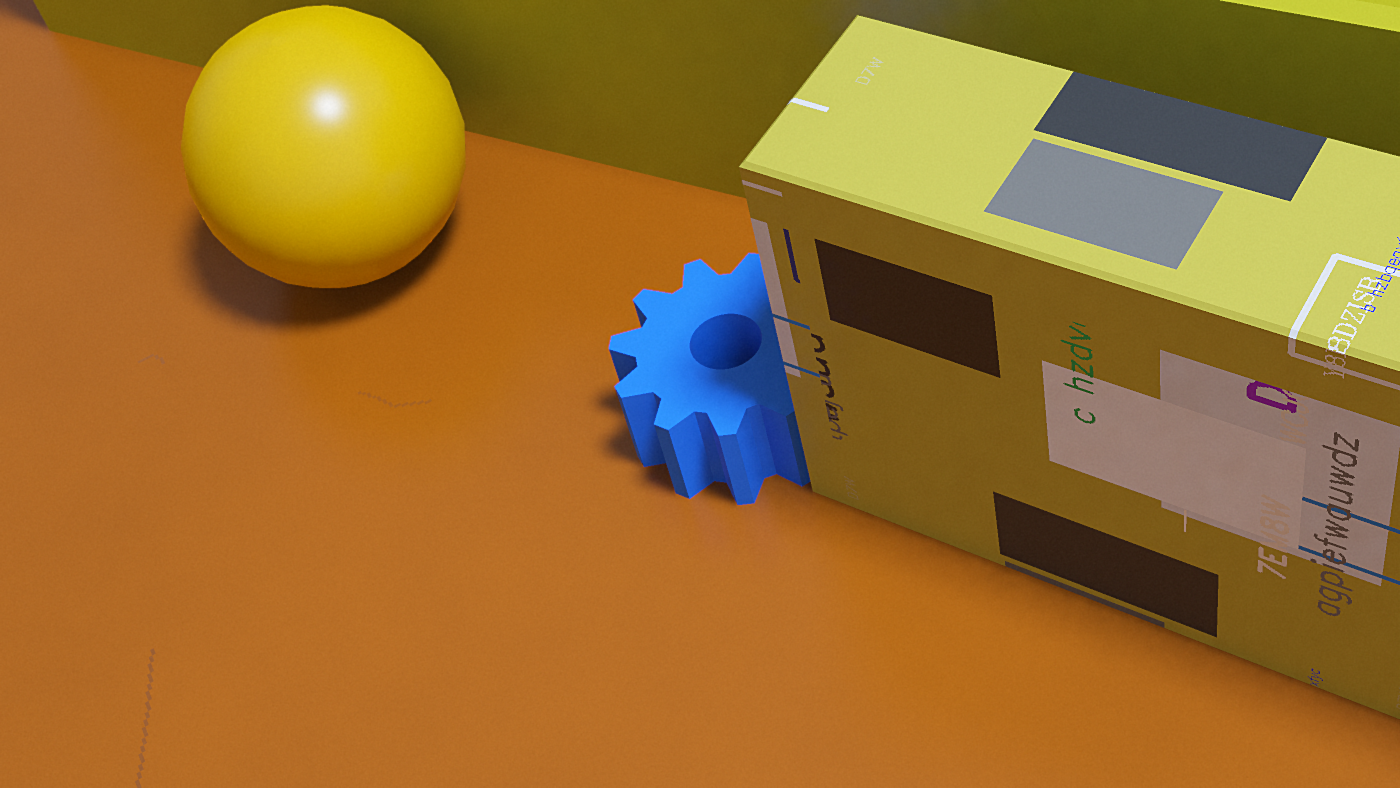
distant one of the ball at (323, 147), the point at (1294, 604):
the ball at (323, 147)
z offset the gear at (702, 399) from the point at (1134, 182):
2.9 in
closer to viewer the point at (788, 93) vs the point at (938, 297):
the point at (938, 297)
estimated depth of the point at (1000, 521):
13.5 in
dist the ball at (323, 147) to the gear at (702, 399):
3.5 in
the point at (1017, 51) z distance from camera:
13.9 in
